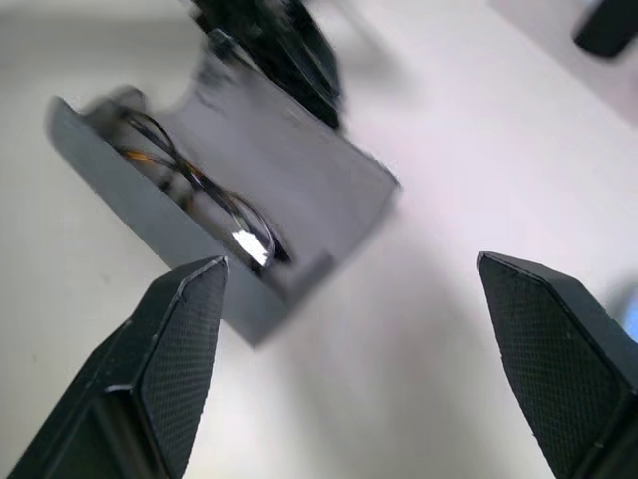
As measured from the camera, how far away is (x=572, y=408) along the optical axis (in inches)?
2.59

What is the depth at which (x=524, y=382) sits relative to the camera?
0.262ft

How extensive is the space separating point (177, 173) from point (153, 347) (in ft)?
0.607

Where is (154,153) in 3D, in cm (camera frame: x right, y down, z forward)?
(-9.4, -5.1, 23.2)

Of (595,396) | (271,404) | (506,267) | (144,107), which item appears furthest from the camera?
(144,107)

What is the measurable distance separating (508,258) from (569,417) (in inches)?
1.47

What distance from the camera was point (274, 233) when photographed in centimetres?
22.3

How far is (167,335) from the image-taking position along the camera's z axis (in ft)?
0.216

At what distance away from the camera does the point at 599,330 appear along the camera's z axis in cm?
6.4

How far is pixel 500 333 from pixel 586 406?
0.029m

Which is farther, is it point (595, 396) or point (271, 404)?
point (271, 404)

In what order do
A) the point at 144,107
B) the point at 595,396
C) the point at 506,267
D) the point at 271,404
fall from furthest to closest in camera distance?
the point at 144,107 > the point at 271,404 > the point at 506,267 > the point at 595,396

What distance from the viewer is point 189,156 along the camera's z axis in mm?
237

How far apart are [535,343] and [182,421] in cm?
6.8

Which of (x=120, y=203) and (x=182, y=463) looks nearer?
(x=182, y=463)

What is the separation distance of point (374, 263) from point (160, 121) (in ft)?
0.519

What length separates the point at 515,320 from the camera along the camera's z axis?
0.084 meters

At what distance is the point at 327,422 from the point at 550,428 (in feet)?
0.395

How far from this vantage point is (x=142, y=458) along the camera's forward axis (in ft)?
0.199

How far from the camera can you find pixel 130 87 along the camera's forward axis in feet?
0.839

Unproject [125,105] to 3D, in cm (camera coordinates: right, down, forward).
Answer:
(-11.1, -7.9, 23.1)

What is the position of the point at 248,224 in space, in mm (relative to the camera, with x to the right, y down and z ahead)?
(-37, -8, 223)

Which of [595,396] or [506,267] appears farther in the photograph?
[506,267]
